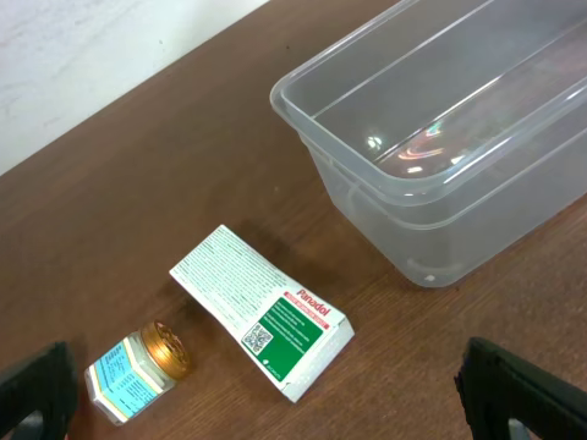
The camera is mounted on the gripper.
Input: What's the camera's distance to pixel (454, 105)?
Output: Around 12.8 inches
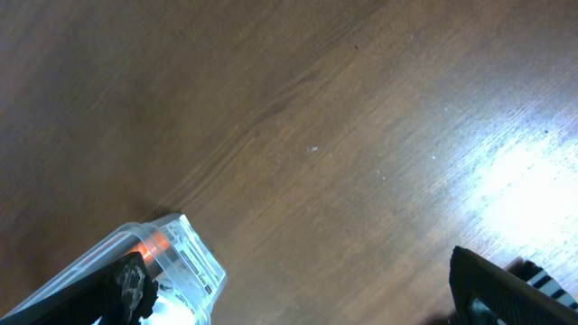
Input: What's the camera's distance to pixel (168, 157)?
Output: Around 14.7 inches
